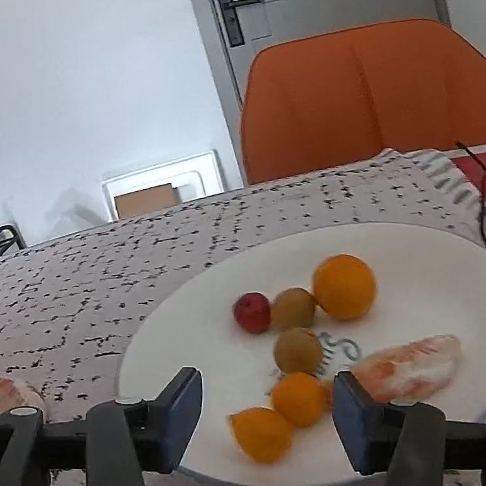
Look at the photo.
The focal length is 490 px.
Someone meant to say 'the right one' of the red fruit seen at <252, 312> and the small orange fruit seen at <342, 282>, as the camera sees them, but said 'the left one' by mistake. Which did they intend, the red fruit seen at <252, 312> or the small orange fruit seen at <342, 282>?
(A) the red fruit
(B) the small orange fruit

(B)

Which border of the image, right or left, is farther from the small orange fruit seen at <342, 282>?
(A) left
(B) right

(A)

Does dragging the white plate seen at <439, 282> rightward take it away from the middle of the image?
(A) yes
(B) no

(A)

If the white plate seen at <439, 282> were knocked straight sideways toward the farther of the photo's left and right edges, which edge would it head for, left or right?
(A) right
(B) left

(B)

